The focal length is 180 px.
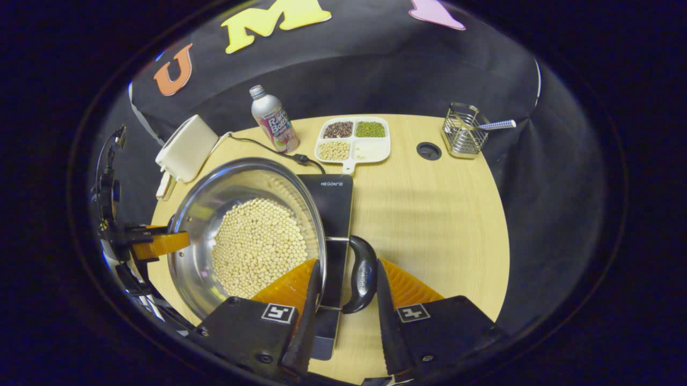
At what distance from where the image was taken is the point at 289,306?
0.068m

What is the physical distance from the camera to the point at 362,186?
0.306 meters

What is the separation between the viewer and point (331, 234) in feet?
0.736

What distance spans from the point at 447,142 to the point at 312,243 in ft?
1.120

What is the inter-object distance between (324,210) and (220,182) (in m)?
0.160

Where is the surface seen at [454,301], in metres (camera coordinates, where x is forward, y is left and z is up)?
(0.063, -0.060, -0.064)

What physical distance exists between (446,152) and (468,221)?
0.563 ft

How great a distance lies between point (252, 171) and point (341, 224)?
0.454 feet

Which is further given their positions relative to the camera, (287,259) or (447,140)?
(447,140)

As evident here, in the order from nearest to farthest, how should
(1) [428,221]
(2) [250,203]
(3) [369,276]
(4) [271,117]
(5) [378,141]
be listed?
(3) [369,276], (2) [250,203], (1) [428,221], (4) [271,117], (5) [378,141]

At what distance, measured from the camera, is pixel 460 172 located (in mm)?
284

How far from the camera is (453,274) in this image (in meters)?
0.201

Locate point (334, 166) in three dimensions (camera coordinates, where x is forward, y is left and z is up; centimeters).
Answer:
(33.9, 2.1, 7.0)

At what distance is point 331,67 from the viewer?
0.344 m

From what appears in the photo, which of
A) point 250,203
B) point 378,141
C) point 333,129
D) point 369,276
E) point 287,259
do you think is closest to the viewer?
point 369,276

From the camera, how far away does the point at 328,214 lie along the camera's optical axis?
23.9cm

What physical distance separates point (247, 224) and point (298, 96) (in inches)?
17.96

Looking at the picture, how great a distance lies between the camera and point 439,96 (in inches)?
15.26

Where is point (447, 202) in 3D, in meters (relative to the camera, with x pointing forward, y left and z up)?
(0.261, -0.176, -0.010)

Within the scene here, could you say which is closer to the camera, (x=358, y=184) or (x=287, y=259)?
(x=287, y=259)

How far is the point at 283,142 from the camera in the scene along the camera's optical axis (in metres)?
0.361

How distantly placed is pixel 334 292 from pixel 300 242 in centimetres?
8.4

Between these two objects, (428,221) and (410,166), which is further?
(410,166)
